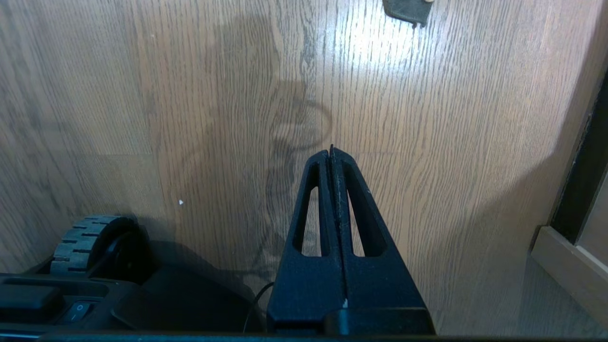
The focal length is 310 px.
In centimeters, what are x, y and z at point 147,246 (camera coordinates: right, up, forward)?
(-27.8, -13.6, 53.6)

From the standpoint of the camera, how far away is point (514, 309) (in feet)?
1.869

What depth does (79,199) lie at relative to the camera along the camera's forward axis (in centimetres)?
51.0

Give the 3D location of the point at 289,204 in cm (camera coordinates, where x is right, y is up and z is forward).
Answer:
(-2.3, -5.5, 49.3)

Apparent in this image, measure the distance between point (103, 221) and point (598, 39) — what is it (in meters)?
0.730

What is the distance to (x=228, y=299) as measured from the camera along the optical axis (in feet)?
1.616

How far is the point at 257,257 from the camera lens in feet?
1.758

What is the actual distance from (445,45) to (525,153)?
0.208 metres

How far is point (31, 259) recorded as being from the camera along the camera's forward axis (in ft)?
1.842

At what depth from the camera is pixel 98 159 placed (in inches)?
18.92

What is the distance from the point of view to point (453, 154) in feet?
1.504

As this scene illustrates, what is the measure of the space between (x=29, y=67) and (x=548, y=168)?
0.783 meters

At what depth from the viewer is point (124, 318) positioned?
1.021ft

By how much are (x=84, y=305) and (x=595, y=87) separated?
703mm

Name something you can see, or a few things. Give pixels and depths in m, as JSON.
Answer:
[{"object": "pale skirting", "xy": [570, 271], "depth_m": 0.424}, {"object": "bare floor", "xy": [451, 118], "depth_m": 0.439}]

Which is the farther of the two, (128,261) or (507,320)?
(507,320)

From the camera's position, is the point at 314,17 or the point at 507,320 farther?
the point at 507,320
